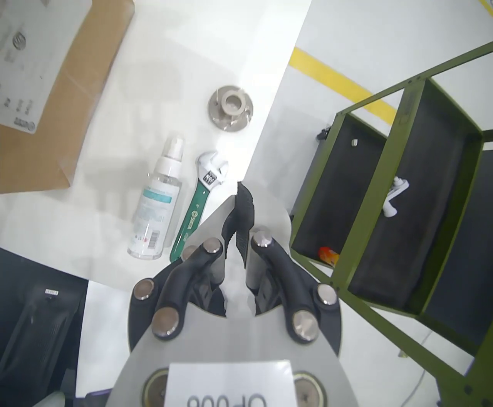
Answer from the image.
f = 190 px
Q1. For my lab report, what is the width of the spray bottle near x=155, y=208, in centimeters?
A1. 3.7 cm

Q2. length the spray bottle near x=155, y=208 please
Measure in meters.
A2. 0.141 m

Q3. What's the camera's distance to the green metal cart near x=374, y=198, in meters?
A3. 0.482 m

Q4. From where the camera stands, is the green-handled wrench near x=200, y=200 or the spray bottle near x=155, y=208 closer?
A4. the spray bottle

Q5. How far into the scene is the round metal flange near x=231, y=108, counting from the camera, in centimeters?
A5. 21.8 cm

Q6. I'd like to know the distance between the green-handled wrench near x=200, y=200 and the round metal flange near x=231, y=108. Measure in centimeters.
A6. 11.7 cm

